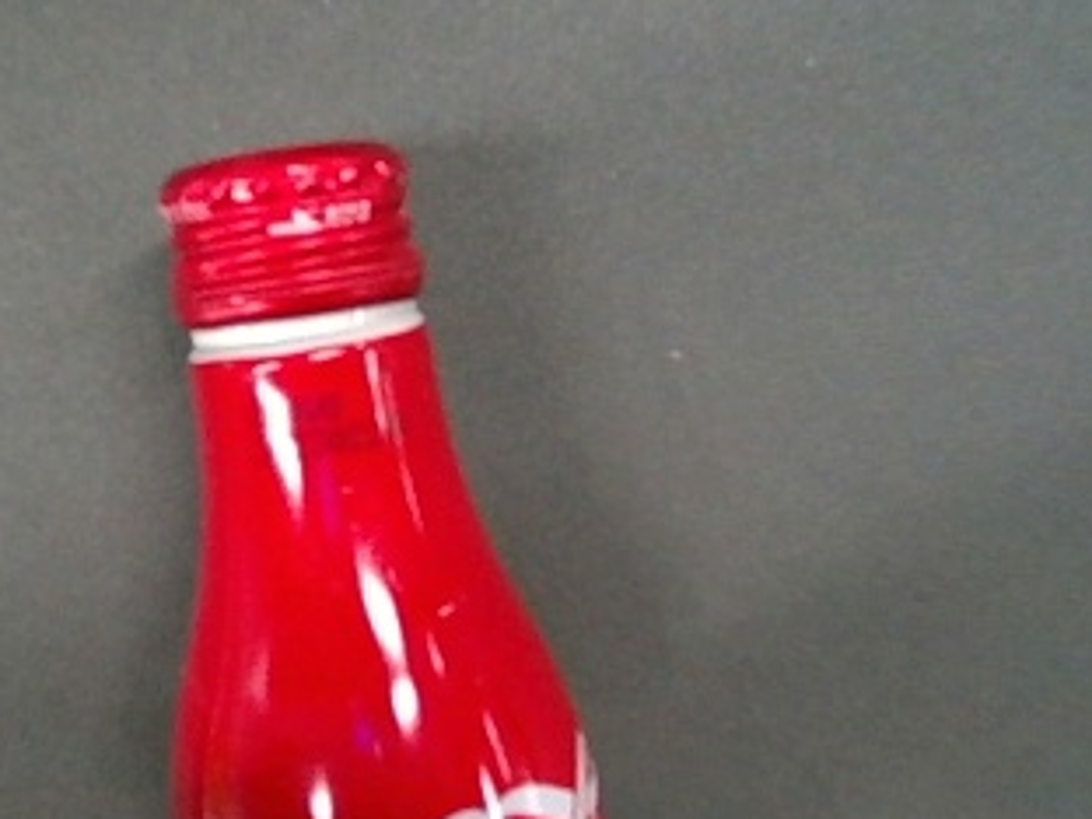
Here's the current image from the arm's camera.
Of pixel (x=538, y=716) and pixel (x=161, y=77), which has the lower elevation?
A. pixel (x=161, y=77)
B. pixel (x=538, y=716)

A. pixel (x=161, y=77)

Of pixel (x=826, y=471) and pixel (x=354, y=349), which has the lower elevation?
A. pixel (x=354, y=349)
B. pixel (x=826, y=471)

B. pixel (x=826, y=471)

